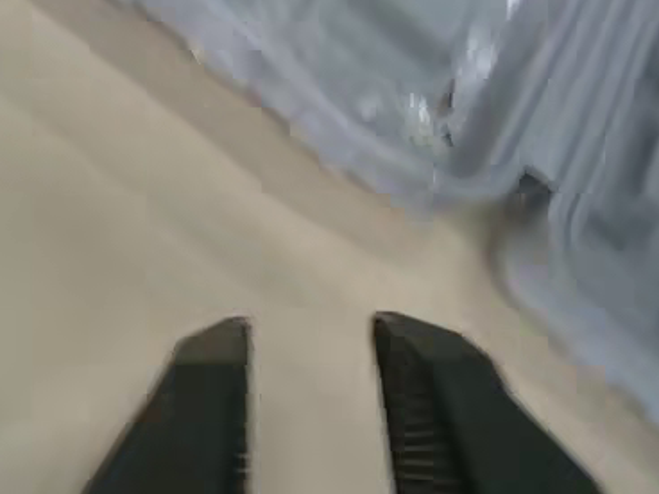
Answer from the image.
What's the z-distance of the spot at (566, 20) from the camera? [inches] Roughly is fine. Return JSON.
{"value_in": 7}
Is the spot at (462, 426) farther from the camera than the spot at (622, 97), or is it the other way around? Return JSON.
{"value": "spot at (622, 97)"}
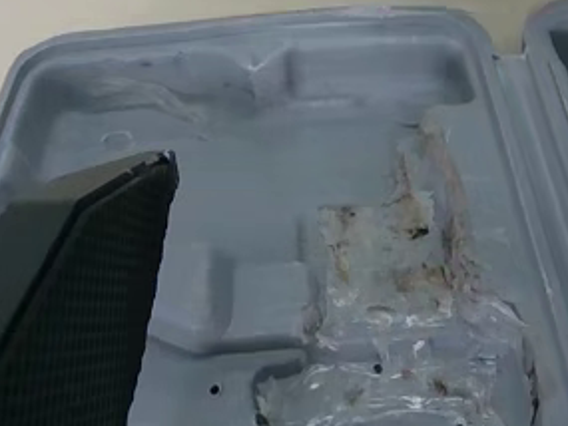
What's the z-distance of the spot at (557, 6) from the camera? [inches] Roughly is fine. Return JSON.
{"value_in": 8}
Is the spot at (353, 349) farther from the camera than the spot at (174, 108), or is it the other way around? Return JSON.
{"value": "spot at (174, 108)"}
